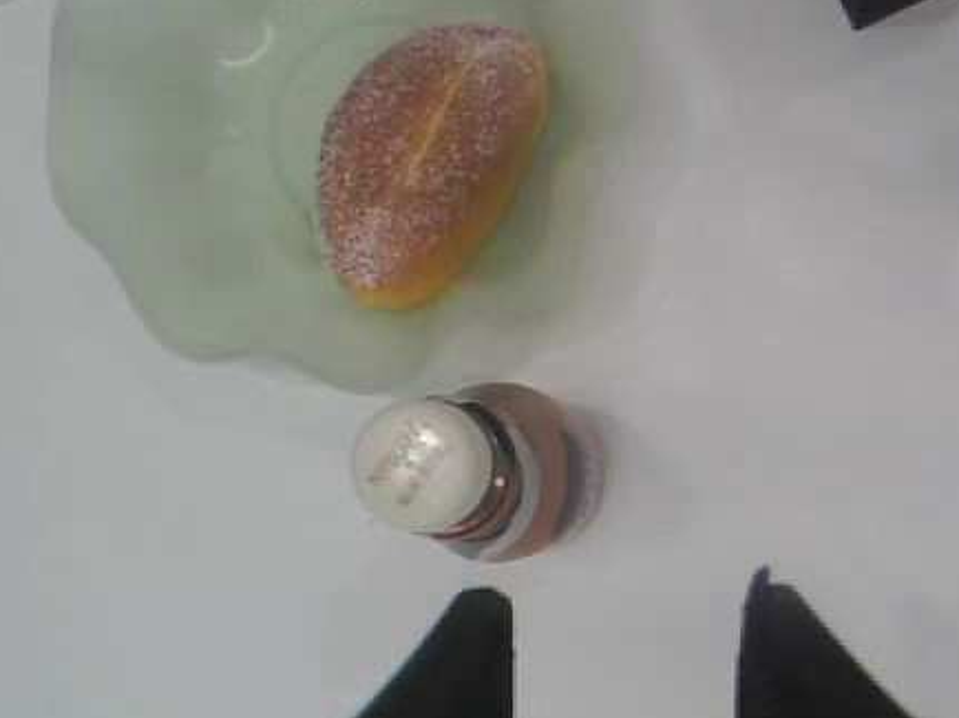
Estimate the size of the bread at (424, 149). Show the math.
Physical size ≈ 10.6 cm
Opposite edges: (353, 293), (486, 28)
Size in the image = √((486 − 353)² + (293 − 28)²) = 297 px
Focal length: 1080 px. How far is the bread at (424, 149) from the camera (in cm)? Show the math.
Distance from the camera = focal length × physical size ÷ size in the image = 1080 × 10.6 ÷ 297 = 38.5 cm
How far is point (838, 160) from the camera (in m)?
0.417
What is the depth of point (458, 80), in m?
0.376
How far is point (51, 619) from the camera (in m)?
0.438
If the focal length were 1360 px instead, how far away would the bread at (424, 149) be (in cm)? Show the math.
Distance from the camera = focal length × physical size ÷ size in the image = 1360 × 10.6 ÷ 297 = 48.5 cm
